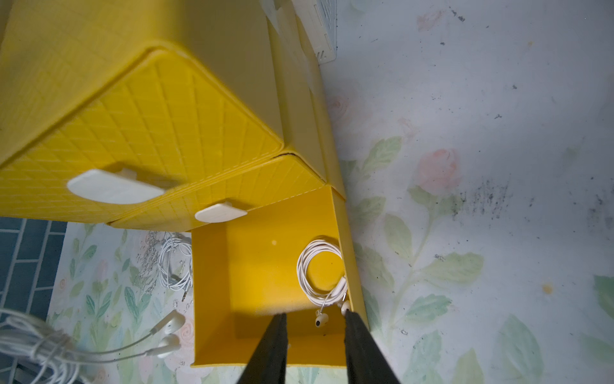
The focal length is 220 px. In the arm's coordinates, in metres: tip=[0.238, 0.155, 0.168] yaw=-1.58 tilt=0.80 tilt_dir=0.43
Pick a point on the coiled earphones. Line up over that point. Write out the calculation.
Coiled earphones: at (320, 269)
Where the gripper would land: (368, 282)
Offset right in the picture ≈ -0.055 m
Offset up in the picture ≈ 0.011 m
Picture right, in the arm's axes = (cos(yaw), sin(yaw)) = (cos(-1.58), sin(-1.58)) = (-0.009, -1.000)
Picture up, in the arm's axes = (-sin(yaw), cos(yaw)) = (1.000, -0.009)
Move = offset right * picture right + offset up * picture up = -0.055 * (-0.009, -1.000) + 0.011 * (1.000, -0.009) = (0.011, 0.055) m
New position = tip + move = (0.238, 0.155) + (0.011, 0.055) = (0.249, 0.210) m
Distance to move = sqrt(0.011^2 + 0.055^2) = 0.056 m
Lined up to begin with (within 0.02 m)? 0.056 >= 0.02, so no
